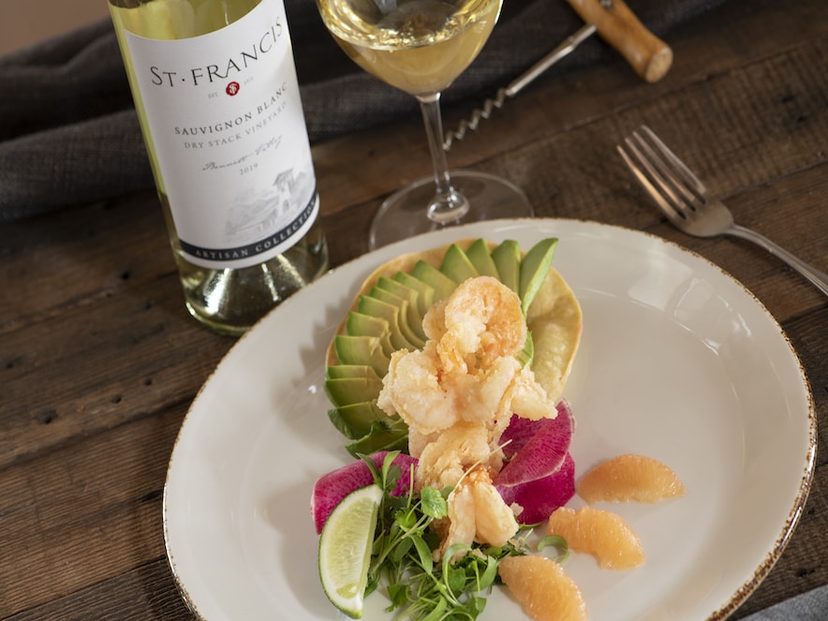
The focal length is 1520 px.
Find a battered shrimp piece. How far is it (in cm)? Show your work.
Position in the image: (480, 326)
Endpoints: (448, 373), (507, 287)
Size in the image = √((507 - 448)² + (373 - 287)²) = 104 px
True size ≈ 5.0 cm
Distance from the camera = focal length × true size / size in the image = 1520 × 5.0 / 104 = 73.1 cm
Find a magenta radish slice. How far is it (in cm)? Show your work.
Position in the image: (351, 483)
Endpoints: (310, 505), (413, 457)
Size in the image = √((413 - 310)² + (505 - 457)²) = 114 px
True size ≈ 5.6 cm
Distance from the camera = focal length × true size / size in the image = 1520 × 5.6 / 114 = 74.7 cm
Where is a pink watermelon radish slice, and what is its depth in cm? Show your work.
Position in the image: (536, 447)
Endpoints: (497, 485), (571, 411)
Size in the image = √((571 - 497)² + (485 - 411)²) = 105 px
True size ≈ 5.1 cm
Distance from the camera = focal length × true size / size in the image = 1520 × 5.1 / 105 = 73.8 cm
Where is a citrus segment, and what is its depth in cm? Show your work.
Position in the image: (630, 480)
Endpoints: (578, 483), (680, 480)
Size in the image = √((680 - 578)² + (483 - 480)²) = 102 px
True size ≈ 5.0 cm
Distance from the camera = focal length × true size / size in the image = 1520 × 5.0 / 102 = 74.5 cm
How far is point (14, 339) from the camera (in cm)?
91.5
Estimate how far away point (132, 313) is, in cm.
91.9
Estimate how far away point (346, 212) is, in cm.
96.5
